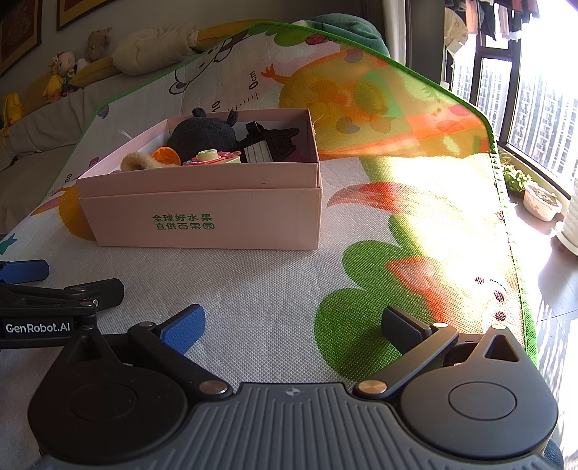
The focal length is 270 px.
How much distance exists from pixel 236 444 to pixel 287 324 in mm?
116

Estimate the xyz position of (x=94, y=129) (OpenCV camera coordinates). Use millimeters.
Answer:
(-603, -332, 629)

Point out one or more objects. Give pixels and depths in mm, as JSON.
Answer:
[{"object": "pink cardboard box", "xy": [202, 224], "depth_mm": 186}, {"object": "black plush toy", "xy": [204, 133], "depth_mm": 272}, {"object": "colourful play mat", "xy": [398, 231], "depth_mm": 217}]

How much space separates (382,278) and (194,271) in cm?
13.2

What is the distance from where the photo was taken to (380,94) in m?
0.38

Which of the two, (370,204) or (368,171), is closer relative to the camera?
(370,204)

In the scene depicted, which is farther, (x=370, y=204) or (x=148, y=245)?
(x=370, y=204)

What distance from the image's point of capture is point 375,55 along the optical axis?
1.255ft

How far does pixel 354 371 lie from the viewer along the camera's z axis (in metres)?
0.12

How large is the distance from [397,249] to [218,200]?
0.14 m

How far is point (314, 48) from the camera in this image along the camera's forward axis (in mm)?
424

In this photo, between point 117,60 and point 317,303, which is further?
point 117,60

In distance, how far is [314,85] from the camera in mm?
419

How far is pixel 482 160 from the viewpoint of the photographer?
292mm

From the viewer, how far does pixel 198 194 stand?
171mm

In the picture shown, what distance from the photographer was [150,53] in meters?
0.81

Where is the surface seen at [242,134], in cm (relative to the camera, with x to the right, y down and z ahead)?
(-5.6, -12.1, 30.6)

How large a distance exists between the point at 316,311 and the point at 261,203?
76 mm
